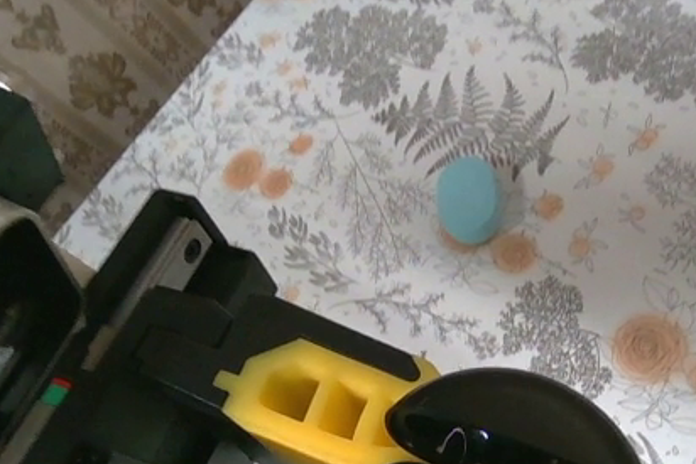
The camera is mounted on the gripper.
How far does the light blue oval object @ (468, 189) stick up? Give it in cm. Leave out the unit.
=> 2.6
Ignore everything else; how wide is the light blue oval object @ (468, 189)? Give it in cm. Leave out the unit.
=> 4.3
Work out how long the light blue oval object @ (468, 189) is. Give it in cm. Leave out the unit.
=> 6.0
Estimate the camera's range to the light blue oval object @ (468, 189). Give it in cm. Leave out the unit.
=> 43.9
